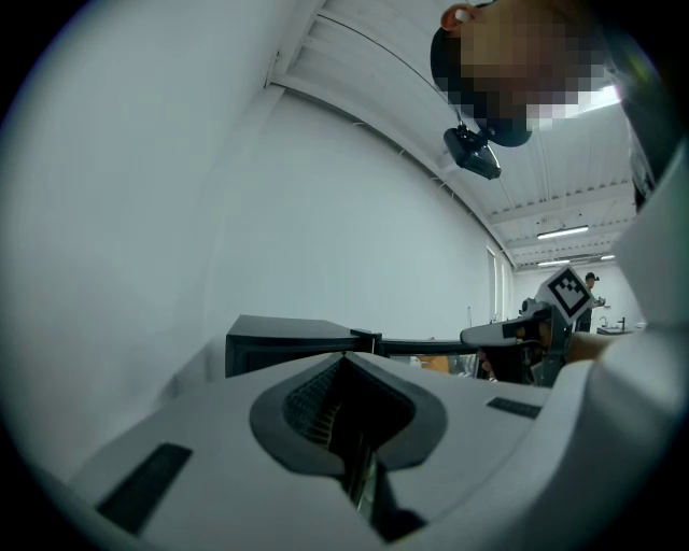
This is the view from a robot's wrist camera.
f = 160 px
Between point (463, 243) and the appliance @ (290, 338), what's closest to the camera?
the appliance @ (290, 338)
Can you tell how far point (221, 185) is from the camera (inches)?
25.3 in
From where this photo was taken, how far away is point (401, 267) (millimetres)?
1182 mm
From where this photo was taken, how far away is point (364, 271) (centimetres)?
101.5 cm
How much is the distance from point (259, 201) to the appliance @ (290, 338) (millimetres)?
735 mm
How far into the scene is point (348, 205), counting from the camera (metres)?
0.999 m
